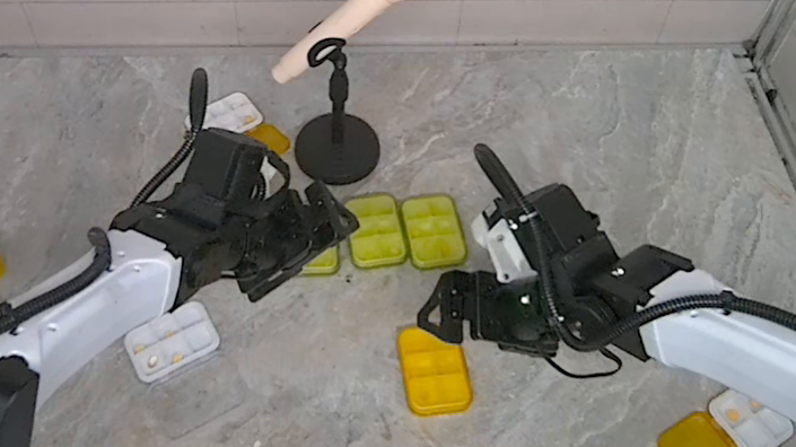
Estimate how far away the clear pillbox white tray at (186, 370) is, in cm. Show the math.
Actual size ≈ 8.7 cm
Endpoints: (149, 388), (224, 351)
Size in pixels = √((224 - 149)² + (388 - 351)²) = 84 px
Focal length ≈ 830 px
Distance = focal length · actual size / size in pixels = 830 · 8.7 / 84 = 86.0 cm
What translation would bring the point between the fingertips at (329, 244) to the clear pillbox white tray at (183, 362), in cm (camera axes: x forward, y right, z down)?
1.7, -15.8, 13.1
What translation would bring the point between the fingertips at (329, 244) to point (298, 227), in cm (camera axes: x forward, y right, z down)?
-9.8, -2.8, -3.1
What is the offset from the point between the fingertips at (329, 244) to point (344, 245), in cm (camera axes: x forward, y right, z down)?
12.1, 1.8, 2.0
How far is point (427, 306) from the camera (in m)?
0.828
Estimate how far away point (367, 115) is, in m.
1.150
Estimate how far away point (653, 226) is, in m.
1.041
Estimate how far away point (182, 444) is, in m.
0.860
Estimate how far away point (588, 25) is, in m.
1.246
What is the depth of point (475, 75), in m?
1.210
